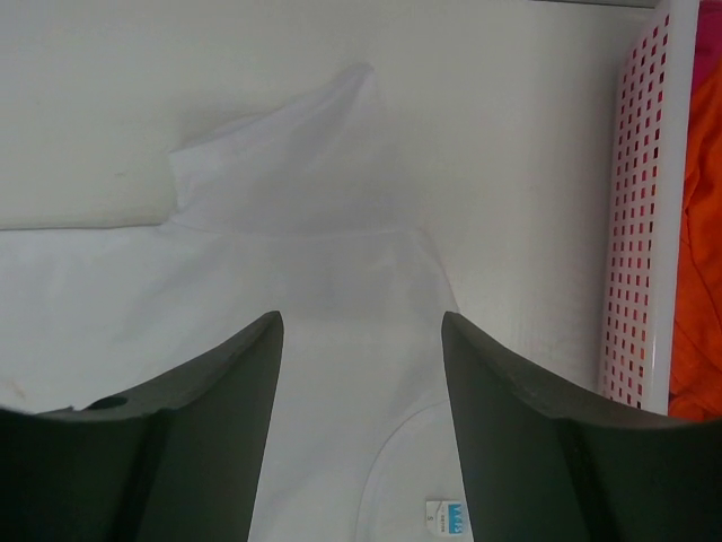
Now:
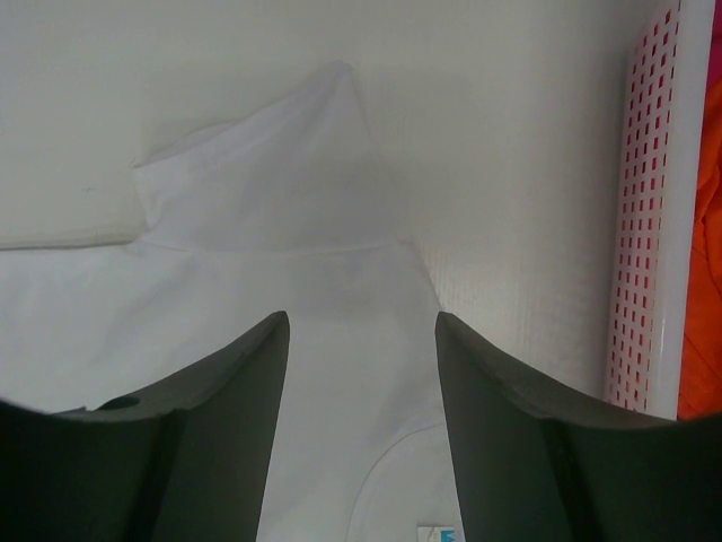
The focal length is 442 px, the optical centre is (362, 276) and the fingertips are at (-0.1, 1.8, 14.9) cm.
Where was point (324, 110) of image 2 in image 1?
[348, 106]
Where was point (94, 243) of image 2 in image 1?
[124, 224]
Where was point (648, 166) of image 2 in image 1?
[639, 161]
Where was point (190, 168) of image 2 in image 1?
[221, 155]
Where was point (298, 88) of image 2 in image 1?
[325, 85]
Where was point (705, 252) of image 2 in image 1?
[688, 240]
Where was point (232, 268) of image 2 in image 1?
[259, 249]
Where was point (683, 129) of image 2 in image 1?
[672, 124]
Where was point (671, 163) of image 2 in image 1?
[662, 156]
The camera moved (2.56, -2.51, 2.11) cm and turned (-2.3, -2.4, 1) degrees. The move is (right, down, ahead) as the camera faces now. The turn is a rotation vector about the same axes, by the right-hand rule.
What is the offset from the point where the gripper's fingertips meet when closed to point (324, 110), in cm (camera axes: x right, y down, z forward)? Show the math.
Match in image 1: (348, 106)
Lens distortion: small
With the camera's turn undone = (348, 106) rotated by (2.3, 2.4, -1) degrees = (363, 86)
Parallax in x = 363 − 324 = 39 px
Pixels from centre = 363 − 362 = 1 px
Depth = (focal length × move right − pixels from centre × move ahead) / parallax = (442 × 2.56 − 1 × 2.11) / 39 = (1131.52 − 2.11) / 39 = 1129.41 / 39 = 29.0 cm
Right of the camera = (x − centre x) × depth / focal length = (324 − 362) × 29.0 / 442 = -2.5 cm
Down from the camera = (y − centre y) × depth / focal length = (110 − 276) × 29.0 / 442 = -10.9 cm
Offset = (right, down, depth) − fingertips = (-2.5, -10.9, 29.0) − (-0.1, 1.8, 14.9) = (-2.4, -12.7, 14.1) cm
Would the fingertips close on that exact spot? no
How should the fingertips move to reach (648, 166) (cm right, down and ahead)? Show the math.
Match in image 1: (639, 161)
Lens distortion: small
With the camera's turn undone = (639, 161) rotated by (2.3, 2.4, -1) degrees = (667, 133)
Parallax in y = 133 − 166 = -33 px
Pixels from centre = 133 − 276 = -143 px
Depth = (focal length × move down − pixels from centre × move ahead) / parallax = (442 × (-2.51) − (-143) × 2.11) / (-33) = (-1109.42 − (-301.73)) / (-33) = -807.69 / (-33) = 24.5 cm
Right of the camera ≈ 16.1 cm
Down from the camera ≈ -6.2 cm
Offset = (right, down, depth) − fingertips = (16.1, -6.2, 24.5) − (-0.1, 1.8, 14.9) = (16.2, -8.0, 9.6) cm
Would the fingertips close on that exact spot? no
